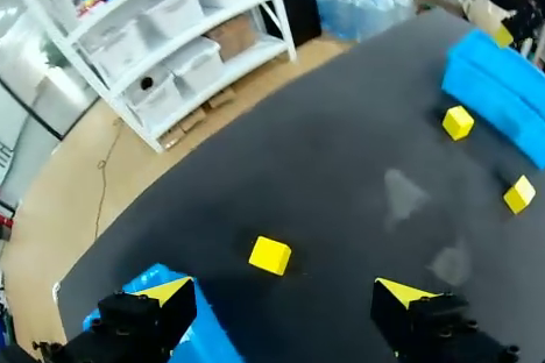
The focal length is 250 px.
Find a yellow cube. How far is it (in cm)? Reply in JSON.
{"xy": [269, 256], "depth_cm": 23.3}
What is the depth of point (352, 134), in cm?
31.0
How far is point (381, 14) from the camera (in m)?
1.15
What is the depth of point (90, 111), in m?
2.06
